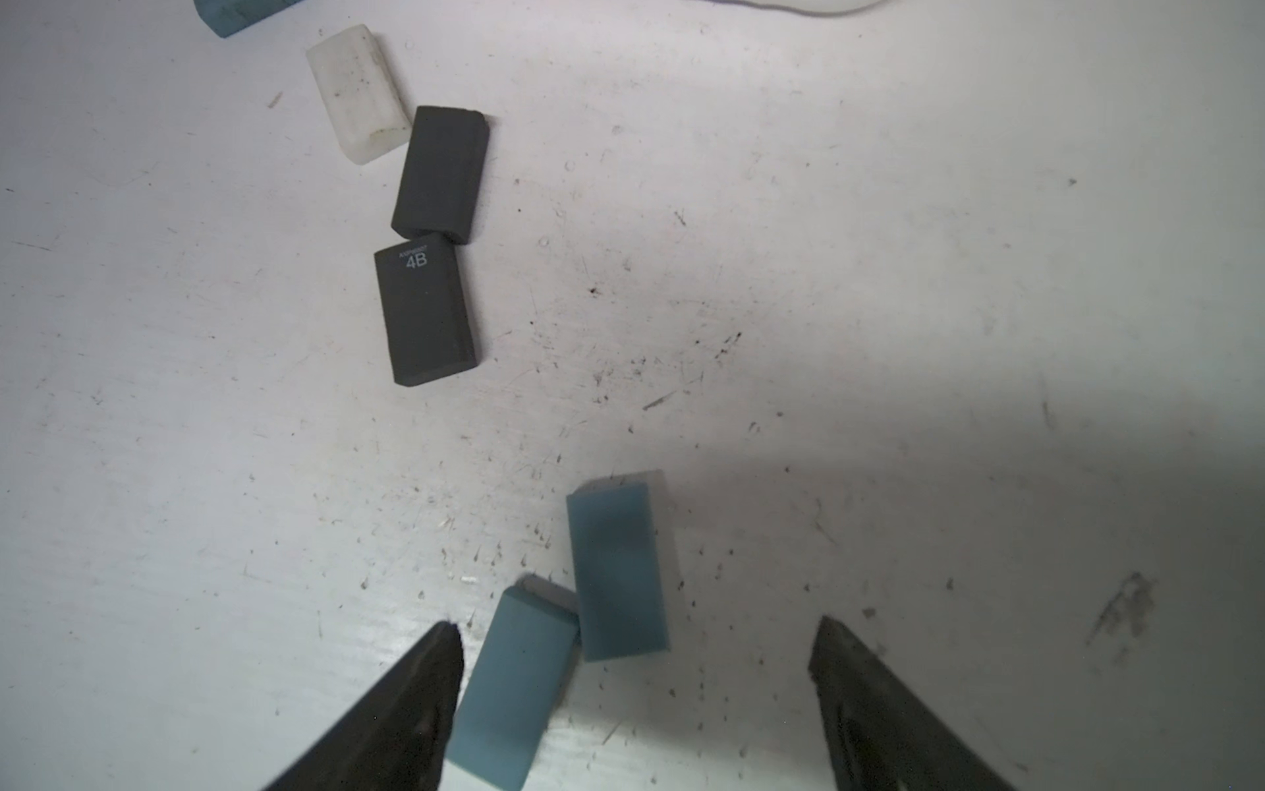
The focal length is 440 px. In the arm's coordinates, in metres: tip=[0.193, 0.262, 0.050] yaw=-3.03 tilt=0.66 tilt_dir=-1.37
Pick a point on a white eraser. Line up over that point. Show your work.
White eraser: at (357, 93)
Where the gripper would land: (644, 602)
Gap right in the picture ≈ -0.106 m
Gap up in the picture ≈ 0.162 m
Picture right, in the arm's axes = (cos(yaw), sin(yaw)) = (cos(-3.03), sin(-3.03)) = (-0.994, -0.111)
Picture up, in the arm's axes = (-sin(yaw), cos(yaw)) = (0.111, -0.994)
Move = gap right * picture right + gap up * picture up = -0.106 * (-0.994, -0.111) + 0.162 * (0.111, -0.994) = (0.123, -0.149) m
Target = tip + move = (0.193, 0.262) + (0.123, -0.149) = (0.316, 0.113) m
Length of the move = sqrt(0.123^2 + (-0.149)^2) = 0.193 m
Lined up before the move (within 0.02 m)? 0.193 >= 0.02, so no
